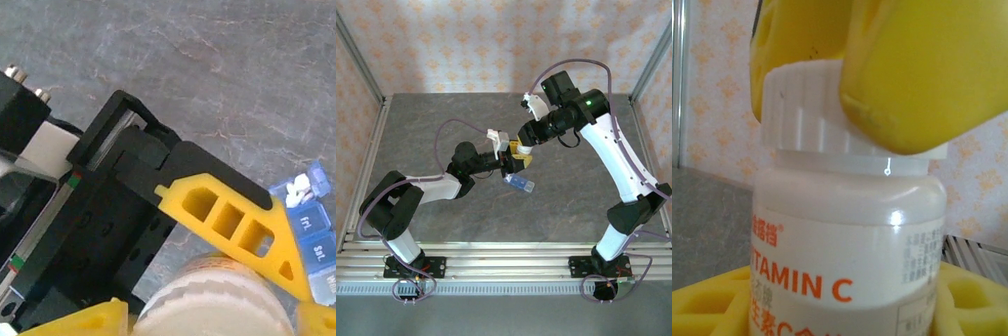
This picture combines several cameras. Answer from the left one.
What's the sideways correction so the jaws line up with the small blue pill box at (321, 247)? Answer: 3.6 inches to the right
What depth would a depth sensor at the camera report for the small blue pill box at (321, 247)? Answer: 13.7 inches
